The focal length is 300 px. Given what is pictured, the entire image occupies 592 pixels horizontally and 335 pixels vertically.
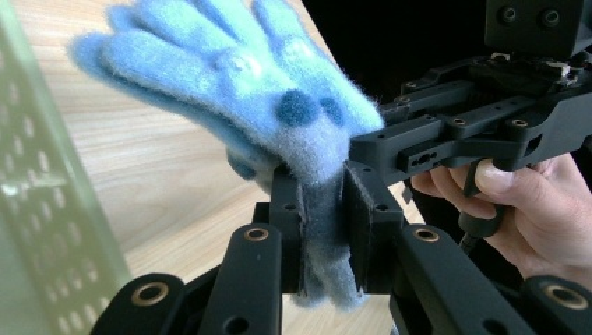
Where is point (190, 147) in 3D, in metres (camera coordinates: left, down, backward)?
(0.089, -0.017, -0.254)

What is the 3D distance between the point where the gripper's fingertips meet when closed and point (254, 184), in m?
0.184

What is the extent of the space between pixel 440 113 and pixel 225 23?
12.0 centimetres

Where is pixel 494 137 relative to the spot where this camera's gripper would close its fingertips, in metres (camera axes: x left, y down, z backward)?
(-0.072, -0.020, -0.011)

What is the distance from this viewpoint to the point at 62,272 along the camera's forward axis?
0.411ft

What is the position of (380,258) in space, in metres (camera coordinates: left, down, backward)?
(-0.019, 0.021, -0.069)

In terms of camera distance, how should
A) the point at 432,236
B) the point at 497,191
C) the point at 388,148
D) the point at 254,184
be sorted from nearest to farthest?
the point at 432,236
the point at 388,148
the point at 497,191
the point at 254,184

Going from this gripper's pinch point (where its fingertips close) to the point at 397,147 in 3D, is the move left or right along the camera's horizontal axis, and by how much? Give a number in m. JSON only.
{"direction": "right", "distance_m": 0.028}

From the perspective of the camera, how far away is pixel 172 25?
0.083 metres

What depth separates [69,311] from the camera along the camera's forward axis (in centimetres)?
12.9

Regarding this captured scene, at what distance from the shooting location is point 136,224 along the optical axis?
197mm

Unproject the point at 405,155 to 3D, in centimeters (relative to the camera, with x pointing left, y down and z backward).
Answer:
(-4.2, -0.5, -11.7)

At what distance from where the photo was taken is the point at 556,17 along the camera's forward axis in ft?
0.469

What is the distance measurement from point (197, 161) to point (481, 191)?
0.668ft

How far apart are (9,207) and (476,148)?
0.212 metres

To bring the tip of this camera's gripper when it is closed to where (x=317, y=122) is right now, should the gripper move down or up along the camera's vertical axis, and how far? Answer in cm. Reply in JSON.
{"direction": "up", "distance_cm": 2.0}

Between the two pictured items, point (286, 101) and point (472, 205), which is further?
point (472, 205)

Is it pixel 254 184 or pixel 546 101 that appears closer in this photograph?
pixel 546 101

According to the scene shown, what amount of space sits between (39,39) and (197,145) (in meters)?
0.124

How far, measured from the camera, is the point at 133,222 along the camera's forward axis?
0.196m

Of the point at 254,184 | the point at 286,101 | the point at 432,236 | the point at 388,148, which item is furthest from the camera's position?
the point at 254,184

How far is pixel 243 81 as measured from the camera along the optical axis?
0.268 feet

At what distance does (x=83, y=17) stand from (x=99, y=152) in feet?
0.377

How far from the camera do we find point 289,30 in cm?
9.6

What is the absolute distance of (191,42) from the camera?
0.271 feet

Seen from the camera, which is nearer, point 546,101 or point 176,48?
point 176,48

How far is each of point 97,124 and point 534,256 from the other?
0.970 feet
